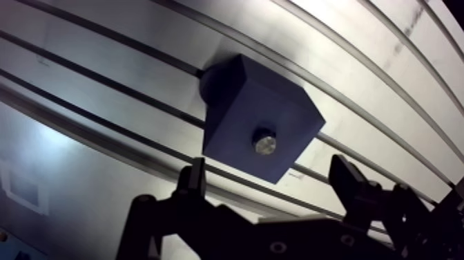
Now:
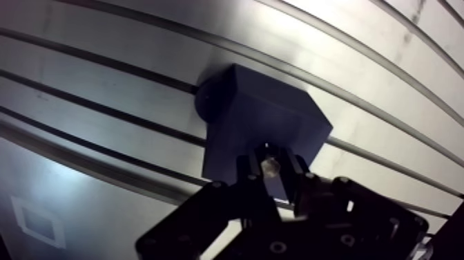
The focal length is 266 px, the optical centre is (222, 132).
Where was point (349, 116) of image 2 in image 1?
[335, 113]
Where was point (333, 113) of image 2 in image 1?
[321, 108]
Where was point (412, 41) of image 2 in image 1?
[402, 51]
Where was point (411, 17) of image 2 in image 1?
[404, 30]
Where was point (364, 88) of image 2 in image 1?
[353, 89]
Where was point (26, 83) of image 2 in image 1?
[28, 48]
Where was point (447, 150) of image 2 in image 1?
[421, 156]
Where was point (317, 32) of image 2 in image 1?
[317, 33]
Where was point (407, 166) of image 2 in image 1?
[382, 166]
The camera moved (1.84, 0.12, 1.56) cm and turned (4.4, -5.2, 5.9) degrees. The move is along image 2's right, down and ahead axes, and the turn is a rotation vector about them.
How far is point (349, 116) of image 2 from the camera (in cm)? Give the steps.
Match in image 1: (335, 113)
Lens distortion: too large to triangulate
Depth ≈ 24.9 cm
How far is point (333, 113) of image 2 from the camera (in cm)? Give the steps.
Match in image 1: (321, 108)
Lens distortion: too large to triangulate
Depth ≈ 24.8 cm
